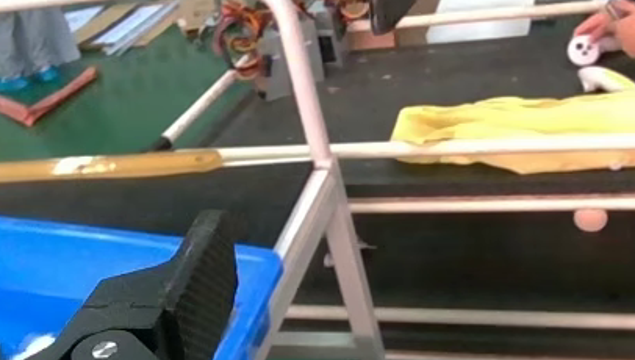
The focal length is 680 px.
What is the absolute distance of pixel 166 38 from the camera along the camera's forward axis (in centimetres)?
530.1

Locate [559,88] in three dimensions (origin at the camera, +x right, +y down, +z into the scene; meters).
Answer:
(0.493, -0.187, 1.339)

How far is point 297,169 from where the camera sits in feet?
2.725

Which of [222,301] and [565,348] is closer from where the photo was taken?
[222,301]

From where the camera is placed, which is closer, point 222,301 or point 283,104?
point 222,301

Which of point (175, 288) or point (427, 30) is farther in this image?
point (427, 30)

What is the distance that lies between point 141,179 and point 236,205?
0.170 meters

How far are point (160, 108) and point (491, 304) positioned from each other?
10.070ft

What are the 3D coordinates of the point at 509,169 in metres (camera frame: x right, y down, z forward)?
(0.326, -0.018, 1.127)

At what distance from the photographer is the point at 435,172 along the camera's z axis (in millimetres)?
1180

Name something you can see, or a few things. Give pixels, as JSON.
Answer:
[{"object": "table", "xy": [496, 93]}]

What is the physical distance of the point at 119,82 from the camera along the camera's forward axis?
15.244ft

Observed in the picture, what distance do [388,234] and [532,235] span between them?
1.156 ft

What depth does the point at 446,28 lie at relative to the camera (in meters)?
1.848

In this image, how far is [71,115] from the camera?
14.007 ft

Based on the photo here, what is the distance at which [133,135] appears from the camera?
12.938 ft

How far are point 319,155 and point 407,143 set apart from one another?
0.402 metres

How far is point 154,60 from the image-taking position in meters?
4.928
